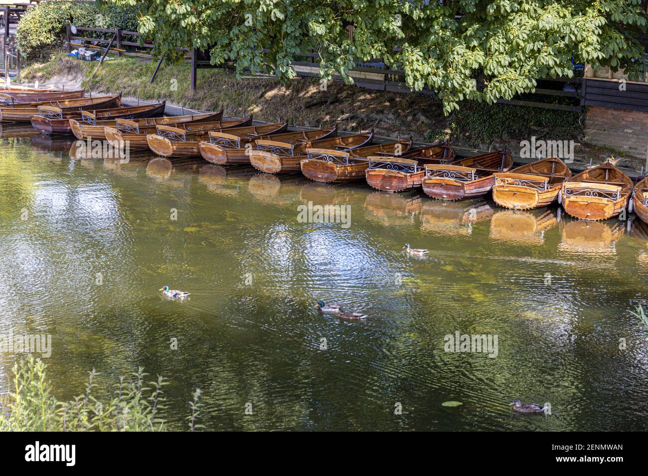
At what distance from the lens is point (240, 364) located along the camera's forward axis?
1012cm

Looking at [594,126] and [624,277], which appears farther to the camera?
[594,126]

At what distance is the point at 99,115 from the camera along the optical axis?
26672mm

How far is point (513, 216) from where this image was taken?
58.2 feet

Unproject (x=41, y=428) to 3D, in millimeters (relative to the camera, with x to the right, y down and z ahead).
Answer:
(-2635, 1781, 6461)

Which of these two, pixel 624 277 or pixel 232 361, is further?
pixel 624 277

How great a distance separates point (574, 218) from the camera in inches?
691

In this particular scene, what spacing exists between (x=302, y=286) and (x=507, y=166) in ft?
33.9

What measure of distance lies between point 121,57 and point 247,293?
26.2m

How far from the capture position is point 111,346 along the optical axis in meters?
10.6

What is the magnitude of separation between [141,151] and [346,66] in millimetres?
9124

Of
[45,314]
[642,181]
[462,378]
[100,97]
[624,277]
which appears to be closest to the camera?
[462,378]

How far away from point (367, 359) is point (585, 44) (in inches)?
448

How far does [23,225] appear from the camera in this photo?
1595cm

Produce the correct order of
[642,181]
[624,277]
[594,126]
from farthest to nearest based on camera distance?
[594,126], [642,181], [624,277]

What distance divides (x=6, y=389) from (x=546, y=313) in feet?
28.2

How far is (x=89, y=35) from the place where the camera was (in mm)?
36719

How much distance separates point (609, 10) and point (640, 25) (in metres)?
1.04

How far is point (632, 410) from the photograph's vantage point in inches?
358

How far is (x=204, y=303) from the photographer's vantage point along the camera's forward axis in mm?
12148

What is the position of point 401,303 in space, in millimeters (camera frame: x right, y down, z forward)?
(1363, 1169, 12273)

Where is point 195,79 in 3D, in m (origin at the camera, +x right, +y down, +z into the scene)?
(-5.73, -7.06, 30.83)

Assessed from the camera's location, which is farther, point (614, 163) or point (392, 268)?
point (614, 163)
